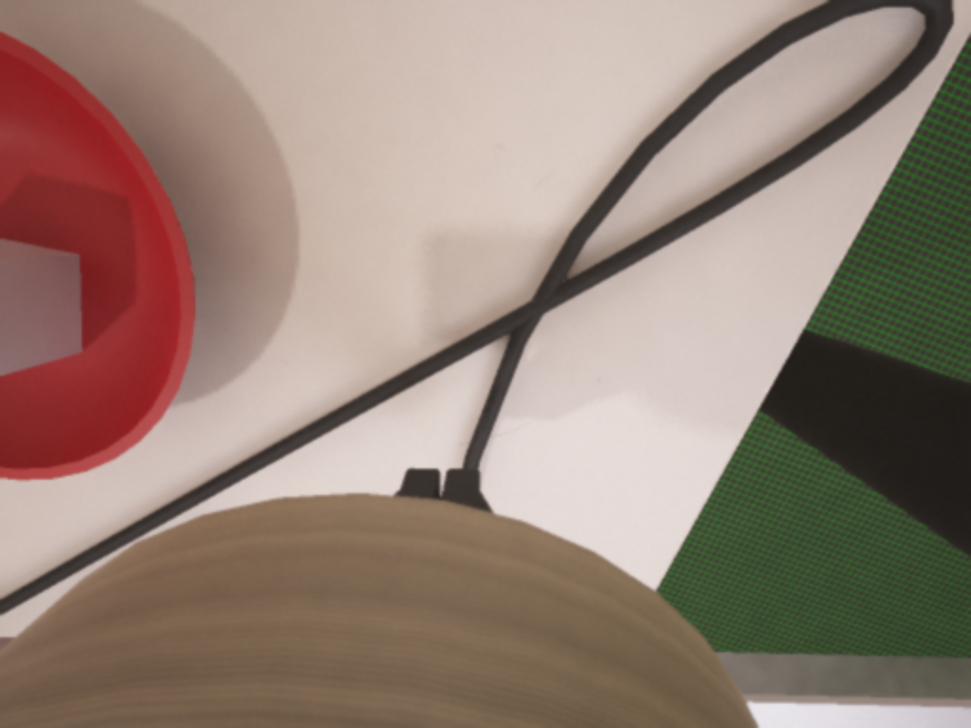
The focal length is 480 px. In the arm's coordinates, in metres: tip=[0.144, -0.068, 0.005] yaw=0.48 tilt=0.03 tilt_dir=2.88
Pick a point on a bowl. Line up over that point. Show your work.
Bowl: pixel (118, 273)
Going straight down, the gripper lands at: (454, 441)
Error right in the picture ≈ -0.083 m
Error up in the picture ≈ 0.044 m
Picture right, in the arm's axes = (cos(yaw), sin(yaw)) = (cos(0.48), sin(0.48)) = (0.887, 0.462)
Picture up, in the arm's axes = (-sin(yaw), cos(yaw)) = (-0.462, 0.887)
Move = error right * picture right + error up * picture up = -0.083 * (0.887, 0.462) + 0.044 * (-0.462, 0.887) = (-0.094, 0.001) m
Goal = tip + move = (0.144, -0.068) + (-0.094, 0.001) = (0.050, -0.067) m
Length of the move = sqrt((-0.094)^2 + 0.001^2) = 0.094 m
Already lined up (within 0.02 m)? 0.094 >= 0.02, so no
